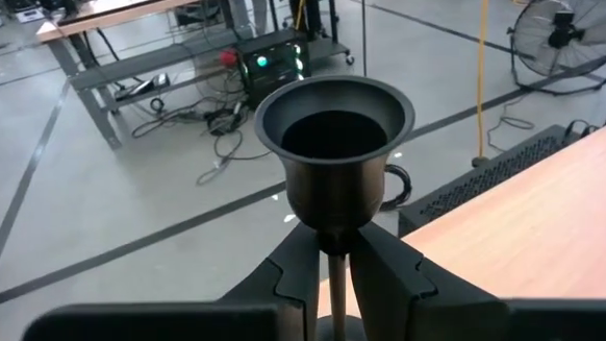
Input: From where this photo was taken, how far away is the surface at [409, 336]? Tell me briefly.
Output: It's about 6 centimeters away.
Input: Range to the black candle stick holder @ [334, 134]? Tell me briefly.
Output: Roughly 10 centimeters.
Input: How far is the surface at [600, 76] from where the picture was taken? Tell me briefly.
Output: Maybe 223 centimeters.
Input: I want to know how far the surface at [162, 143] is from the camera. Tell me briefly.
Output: Approximately 233 centimeters.
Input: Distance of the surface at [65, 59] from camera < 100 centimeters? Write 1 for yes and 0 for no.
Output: 0
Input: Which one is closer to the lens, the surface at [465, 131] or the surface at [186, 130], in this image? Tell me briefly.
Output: The surface at [465, 131] is closer to the camera.
